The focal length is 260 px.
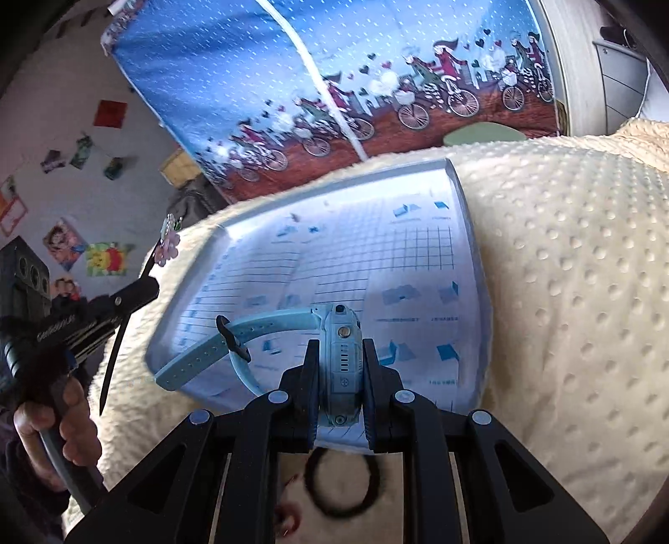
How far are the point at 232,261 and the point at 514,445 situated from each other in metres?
0.347

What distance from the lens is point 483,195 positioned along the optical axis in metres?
0.198

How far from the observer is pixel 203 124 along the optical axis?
0.827 m

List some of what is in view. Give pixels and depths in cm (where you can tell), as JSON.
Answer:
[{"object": "black hair tie", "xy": [343, 481]}, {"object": "light blue watch", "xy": [341, 356], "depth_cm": 9.6}, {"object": "hair stick", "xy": [112, 359]}, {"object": "tray", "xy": [411, 240], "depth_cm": 21.2}]

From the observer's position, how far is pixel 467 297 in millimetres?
159

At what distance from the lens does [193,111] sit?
778 mm

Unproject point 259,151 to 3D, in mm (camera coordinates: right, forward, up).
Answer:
(-308, 910, 527)

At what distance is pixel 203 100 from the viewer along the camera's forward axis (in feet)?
2.397

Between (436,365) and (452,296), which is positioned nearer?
(436,365)

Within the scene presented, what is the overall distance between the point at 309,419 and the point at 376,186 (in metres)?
0.246

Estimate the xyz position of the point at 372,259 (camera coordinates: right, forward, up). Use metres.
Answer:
(0.031, 0.218, 0.019)

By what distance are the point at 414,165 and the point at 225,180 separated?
1.122 metres

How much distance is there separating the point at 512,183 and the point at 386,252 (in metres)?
0.142

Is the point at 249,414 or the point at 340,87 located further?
the point at 340,87

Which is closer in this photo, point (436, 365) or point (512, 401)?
point (512, 401)

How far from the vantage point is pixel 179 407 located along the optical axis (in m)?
0.208

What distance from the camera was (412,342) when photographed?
159 mm

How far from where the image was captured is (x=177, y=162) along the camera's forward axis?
4.062 feet
